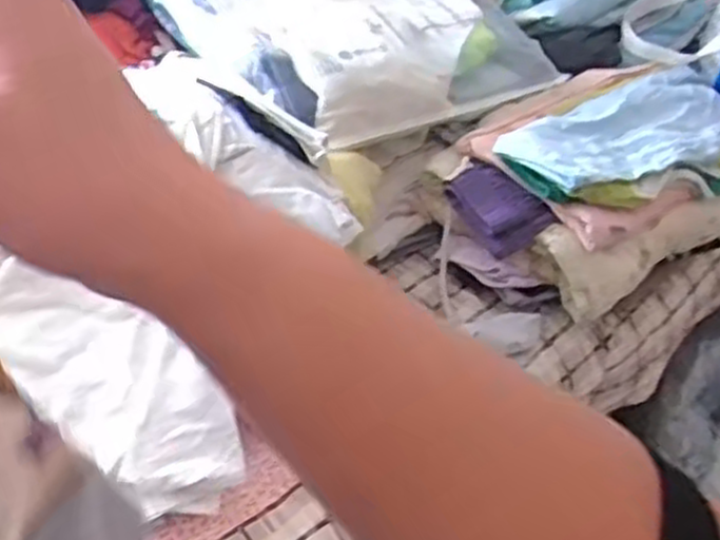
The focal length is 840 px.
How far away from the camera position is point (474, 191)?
96.9 cm

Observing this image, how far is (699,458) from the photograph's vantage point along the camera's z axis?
121.3cm

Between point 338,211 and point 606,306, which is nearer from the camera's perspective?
point 338,211

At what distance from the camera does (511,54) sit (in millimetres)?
1093

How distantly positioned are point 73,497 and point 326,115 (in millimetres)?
616

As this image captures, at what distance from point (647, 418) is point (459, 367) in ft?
3.387

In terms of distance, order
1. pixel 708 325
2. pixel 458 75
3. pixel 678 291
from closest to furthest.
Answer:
pixel 458 75, pixel 678 291, pixel 708 325

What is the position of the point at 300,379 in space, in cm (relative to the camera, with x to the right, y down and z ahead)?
(-1.6, 2.9, 22.3)

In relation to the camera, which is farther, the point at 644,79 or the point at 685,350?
the point at 685,350

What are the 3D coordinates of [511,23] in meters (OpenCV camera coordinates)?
(0.193, -0.319, 1.111)

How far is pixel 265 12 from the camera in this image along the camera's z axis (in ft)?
3.429

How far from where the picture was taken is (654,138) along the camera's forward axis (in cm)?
100.8

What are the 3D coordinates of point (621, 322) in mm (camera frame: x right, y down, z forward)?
(306, 60, 1066)

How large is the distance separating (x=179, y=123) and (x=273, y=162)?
0.101m

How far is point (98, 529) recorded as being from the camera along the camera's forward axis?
17.05 inches

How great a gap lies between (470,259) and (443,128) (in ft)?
0.664

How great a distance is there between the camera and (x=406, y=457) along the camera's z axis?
0.738 feet

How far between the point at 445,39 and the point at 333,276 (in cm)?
87.2

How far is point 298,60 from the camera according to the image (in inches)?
39.06

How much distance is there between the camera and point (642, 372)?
3.619ft

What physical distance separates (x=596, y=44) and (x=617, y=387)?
1.466ft

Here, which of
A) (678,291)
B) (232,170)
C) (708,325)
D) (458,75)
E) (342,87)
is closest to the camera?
(232,170)

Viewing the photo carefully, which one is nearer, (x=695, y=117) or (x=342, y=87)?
(x=342, y=87)
